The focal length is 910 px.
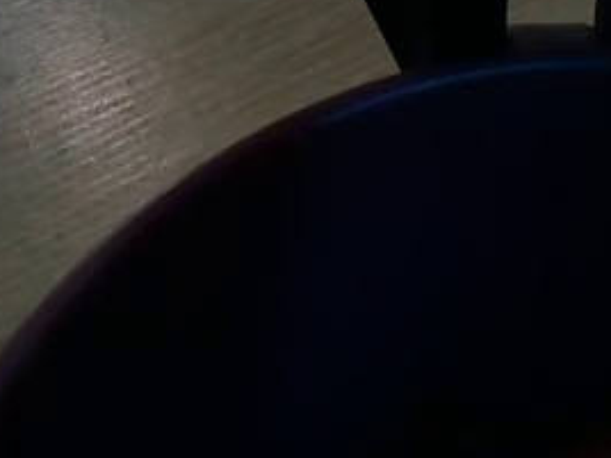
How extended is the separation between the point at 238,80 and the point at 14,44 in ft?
0.169

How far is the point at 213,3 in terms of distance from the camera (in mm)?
178

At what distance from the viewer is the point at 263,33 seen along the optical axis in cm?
16.8

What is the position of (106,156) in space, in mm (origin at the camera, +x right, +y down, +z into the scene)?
(-33, -12, 159)

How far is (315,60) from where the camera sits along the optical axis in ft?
0.526

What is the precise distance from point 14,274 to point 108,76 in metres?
0.043

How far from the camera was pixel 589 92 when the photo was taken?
0.237 ft

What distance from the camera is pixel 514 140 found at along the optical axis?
0.251 ft

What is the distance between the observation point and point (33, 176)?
6.34 inches

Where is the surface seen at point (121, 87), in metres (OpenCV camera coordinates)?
(-0.032, -0.025, 0.169)

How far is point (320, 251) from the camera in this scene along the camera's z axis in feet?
0.267

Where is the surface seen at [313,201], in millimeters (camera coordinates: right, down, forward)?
(1, -2, 78)

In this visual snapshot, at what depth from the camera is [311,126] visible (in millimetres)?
76

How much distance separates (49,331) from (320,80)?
0.308 ft

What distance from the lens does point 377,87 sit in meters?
0.076
